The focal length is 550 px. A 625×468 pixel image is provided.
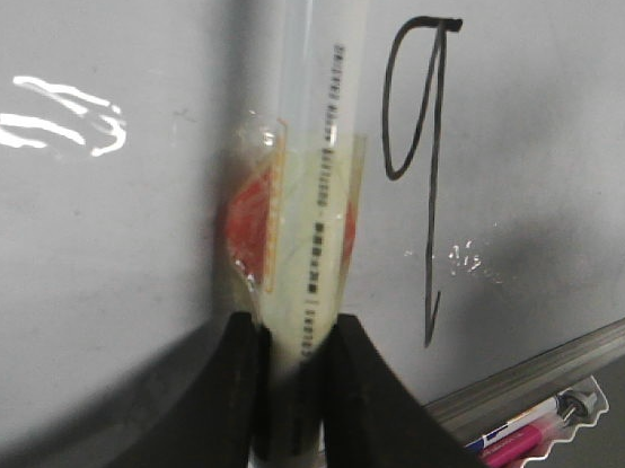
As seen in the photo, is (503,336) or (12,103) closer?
(12,103)

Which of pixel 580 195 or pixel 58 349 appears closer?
pixel 58 349

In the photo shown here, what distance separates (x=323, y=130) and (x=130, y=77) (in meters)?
0.039

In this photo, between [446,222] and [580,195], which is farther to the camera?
[580,195]

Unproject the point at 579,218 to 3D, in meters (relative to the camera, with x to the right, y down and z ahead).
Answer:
(0.114, -0.007, 0.244)

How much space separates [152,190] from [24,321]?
35mm

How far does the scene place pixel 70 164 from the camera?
10.5 cm

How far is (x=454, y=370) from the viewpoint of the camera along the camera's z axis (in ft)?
0.688

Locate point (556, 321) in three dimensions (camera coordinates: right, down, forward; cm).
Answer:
(10.8, 3.9, 25.6)

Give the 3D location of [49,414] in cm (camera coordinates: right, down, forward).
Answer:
(-5.4, 3.7, 11.5)

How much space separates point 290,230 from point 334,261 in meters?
0.011

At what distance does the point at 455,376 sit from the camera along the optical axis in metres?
0.211

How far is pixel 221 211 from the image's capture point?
0.127m

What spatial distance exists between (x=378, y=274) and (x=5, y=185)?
0.105m

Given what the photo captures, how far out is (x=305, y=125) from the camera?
10.5 centimetres

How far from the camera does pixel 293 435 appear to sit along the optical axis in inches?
4.41

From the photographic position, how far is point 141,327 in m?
0.123

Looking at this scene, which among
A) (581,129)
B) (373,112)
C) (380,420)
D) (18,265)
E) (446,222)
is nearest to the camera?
(380,420)

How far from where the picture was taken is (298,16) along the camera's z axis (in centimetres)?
10.3

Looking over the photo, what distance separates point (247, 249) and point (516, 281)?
0.442ft

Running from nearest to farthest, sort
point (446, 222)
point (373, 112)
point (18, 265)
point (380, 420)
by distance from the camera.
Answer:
point (380, 420) → point (18, 265) → point (373, 112) → point (446, 222)

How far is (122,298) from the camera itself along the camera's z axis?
11.8 cm

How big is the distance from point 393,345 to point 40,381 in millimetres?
106
